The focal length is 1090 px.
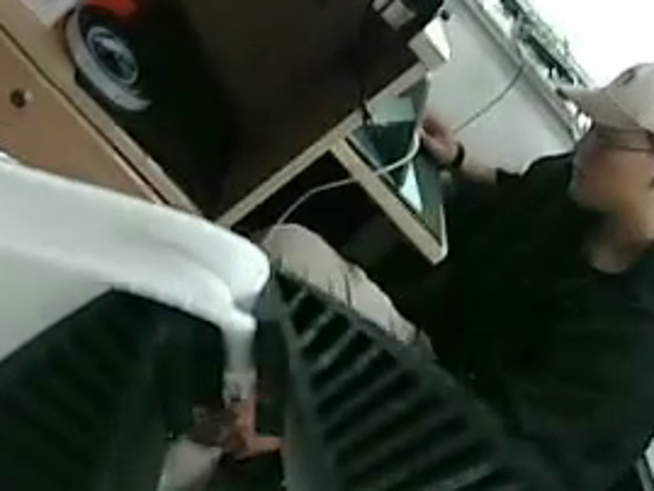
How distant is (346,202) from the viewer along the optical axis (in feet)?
5.476

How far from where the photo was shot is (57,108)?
1341 mm

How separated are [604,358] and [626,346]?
41 millimetres

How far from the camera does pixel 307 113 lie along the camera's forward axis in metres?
1.536

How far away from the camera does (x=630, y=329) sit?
6.015 ft

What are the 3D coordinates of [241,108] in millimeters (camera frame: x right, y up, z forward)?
(-132, 212, 1683)

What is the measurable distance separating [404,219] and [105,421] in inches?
57.52

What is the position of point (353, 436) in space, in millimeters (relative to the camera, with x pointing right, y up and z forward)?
(2, -17, 104)

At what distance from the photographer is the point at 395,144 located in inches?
67.91

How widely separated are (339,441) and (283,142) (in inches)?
55.32

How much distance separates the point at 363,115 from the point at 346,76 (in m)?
0.126

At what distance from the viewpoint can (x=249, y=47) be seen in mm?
1636

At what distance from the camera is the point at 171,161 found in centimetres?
142.2

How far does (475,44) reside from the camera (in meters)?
2.746

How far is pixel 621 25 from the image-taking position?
2921 millimetres

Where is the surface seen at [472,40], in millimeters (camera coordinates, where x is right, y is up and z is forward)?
(370, 518, 2743)
